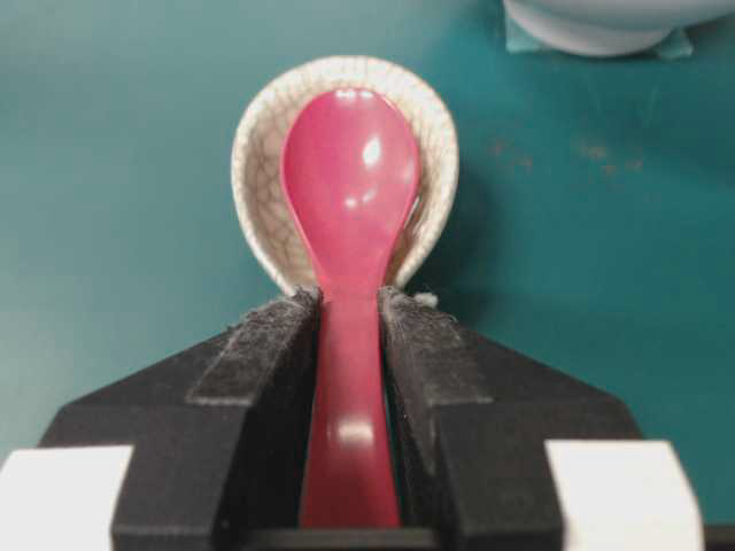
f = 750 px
### Measure the straight-line distance from the spoon seen at x=350, y=173 to the spot at pixel x=206, y=17. Measure in cm. Roughly is fine. Format: JSON
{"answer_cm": 13}

### Estimate how far from the lens the spot at pixel x=718, y=248 is. Measure in cm. Roughly is fine. Format: JSON
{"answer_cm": 22}

### So how far away from us is the spoon seen at x=350, y=173 in this picture, in cm? Roughly is fine. Format: JSON
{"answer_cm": 20}

### Find the depth of the spot at pixel x=74, y=343. Measure in cm. Roughly is fine. Format: JSON
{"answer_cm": 21}

### i need the depth for the spot at pixel x=227, y=271
Measure in cm. Roughly is fine. Format: JSON
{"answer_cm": 22}

### As seen in the photo, which lies farther from the camera: the spot at pixel x=206, y=17 or the spot at pixel x=726, y=172? Format: JSON
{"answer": "spot at pixel x=206, y=17"}

### Say the depth of the spot at pixel x=60, y=187. Measure in cm. Roughly is fine. Format: JSON
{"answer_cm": 24}

